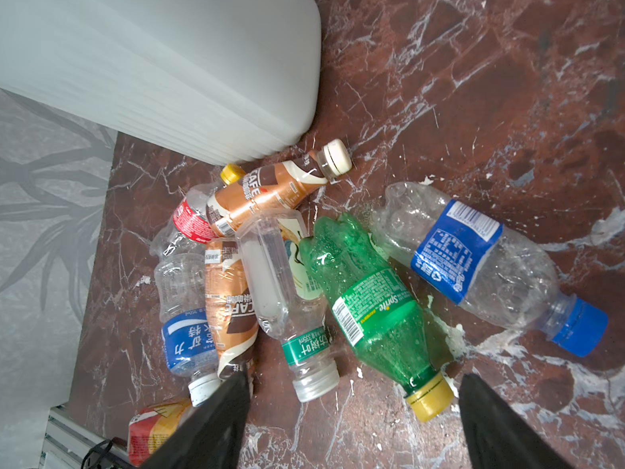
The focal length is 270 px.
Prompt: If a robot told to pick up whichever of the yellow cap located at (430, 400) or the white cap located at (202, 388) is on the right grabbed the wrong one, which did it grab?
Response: the white cap

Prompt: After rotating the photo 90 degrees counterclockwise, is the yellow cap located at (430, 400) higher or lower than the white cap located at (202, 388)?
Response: higher

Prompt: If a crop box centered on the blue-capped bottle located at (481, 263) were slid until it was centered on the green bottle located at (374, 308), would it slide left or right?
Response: left

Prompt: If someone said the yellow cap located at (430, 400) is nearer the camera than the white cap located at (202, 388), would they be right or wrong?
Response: right

